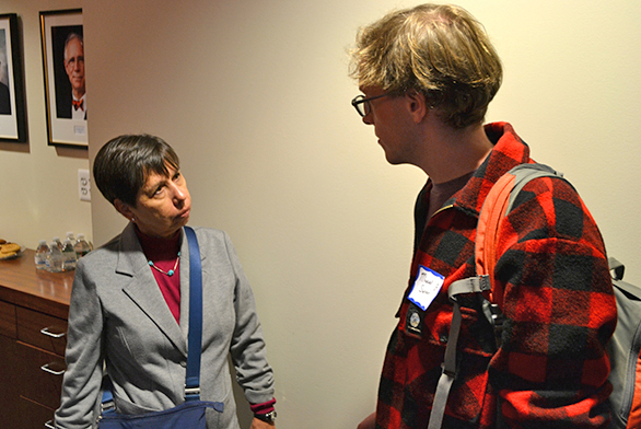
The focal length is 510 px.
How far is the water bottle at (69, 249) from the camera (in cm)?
278.9
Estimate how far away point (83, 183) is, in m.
2.986
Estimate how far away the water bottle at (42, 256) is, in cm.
278.3
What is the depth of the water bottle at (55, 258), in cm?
274.4
